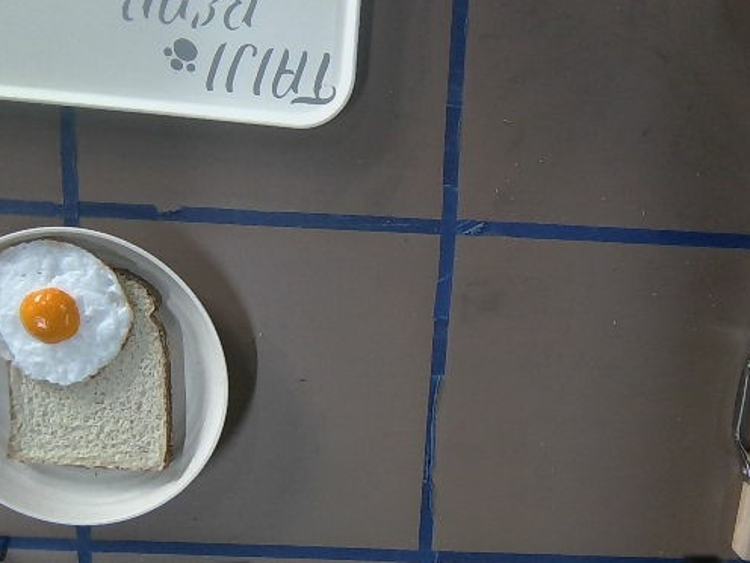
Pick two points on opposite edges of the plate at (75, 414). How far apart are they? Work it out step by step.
Real size ~ 19.8 cm
Edge pixels: (75, 229), (75, 524)
Size in pixels = 524 - 229 = 295 px
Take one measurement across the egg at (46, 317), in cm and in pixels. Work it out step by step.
Real size ~ 8.7 cm
Edge pixels: (13, 362), (93, 255)
Size in pixels = sqrt((93 - 13)**2 + (362 - 255)**2) = 134 px
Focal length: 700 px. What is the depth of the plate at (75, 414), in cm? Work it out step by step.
Distance from the camera = focal length * real size / size in pixels = 700 * 19.8 / 295 = 47.0 cm
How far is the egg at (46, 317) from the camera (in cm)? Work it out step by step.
Distance from the camera = focal length * real size / size in pixels = 700 * 8.7 / 134 = 45.4 cm
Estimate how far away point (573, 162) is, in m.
0.455
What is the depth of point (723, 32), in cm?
44.1
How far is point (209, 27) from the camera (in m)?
0.431
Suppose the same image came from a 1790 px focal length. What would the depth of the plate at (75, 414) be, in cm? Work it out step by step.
Distance from the camera = focal length * real size / size in pixels = 1790 * 19.8 / 295 = 120.1 cm
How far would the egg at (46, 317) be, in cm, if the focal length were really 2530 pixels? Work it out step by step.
Distance from the camera = focal length * real size / size in pixels = 2530 * 8.7 / 134 = 164.3 cm
